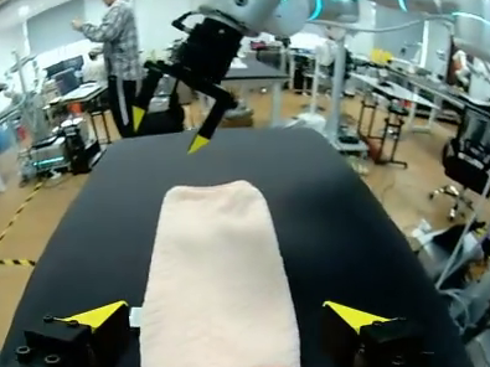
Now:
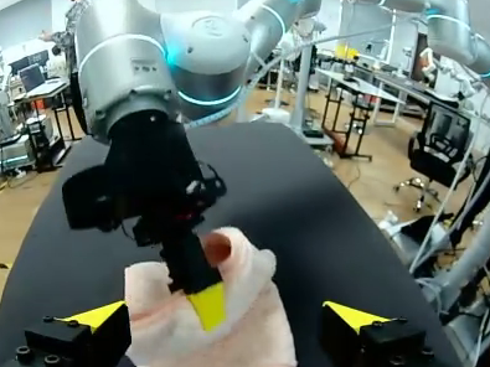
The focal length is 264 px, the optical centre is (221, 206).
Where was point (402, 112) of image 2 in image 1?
[437, 117]
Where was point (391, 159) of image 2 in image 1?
[426, 166]
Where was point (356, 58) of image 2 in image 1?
[390, 62]
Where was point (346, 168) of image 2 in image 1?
[380, 174]
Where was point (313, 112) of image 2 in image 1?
[349, 117]
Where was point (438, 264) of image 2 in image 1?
[469, 275]
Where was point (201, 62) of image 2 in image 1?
moved
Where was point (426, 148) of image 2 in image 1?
[460, 154]
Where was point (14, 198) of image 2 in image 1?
[48, 199]
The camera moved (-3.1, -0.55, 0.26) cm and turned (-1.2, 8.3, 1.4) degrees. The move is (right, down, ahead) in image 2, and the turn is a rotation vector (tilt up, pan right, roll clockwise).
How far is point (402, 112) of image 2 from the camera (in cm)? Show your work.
In image 1: (437, 117)
Lens distortion: too large to triangulate
Estimated depth ~ 353.6 cm
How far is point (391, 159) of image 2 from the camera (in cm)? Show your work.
In image 1: (426, 166)
Lens distortion: too large to triangulate
Estimated depth ~ 229.1 cm
